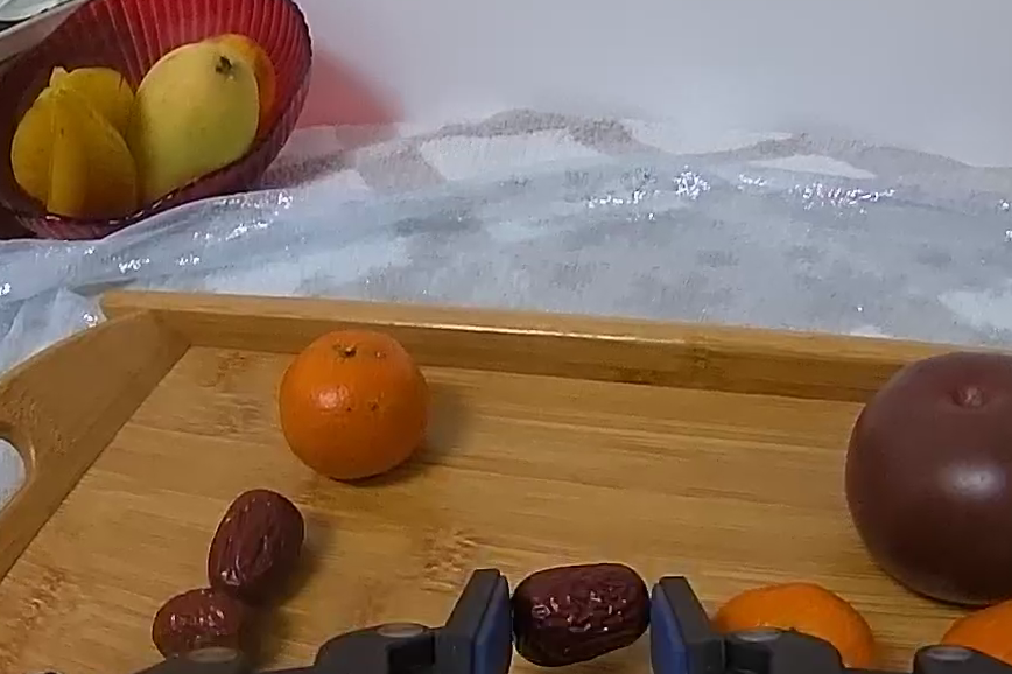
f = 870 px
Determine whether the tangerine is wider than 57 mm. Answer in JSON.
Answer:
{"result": false}
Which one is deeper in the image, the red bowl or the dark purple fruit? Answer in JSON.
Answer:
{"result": "red bowl"}
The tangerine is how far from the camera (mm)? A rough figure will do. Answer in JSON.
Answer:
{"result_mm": 222}
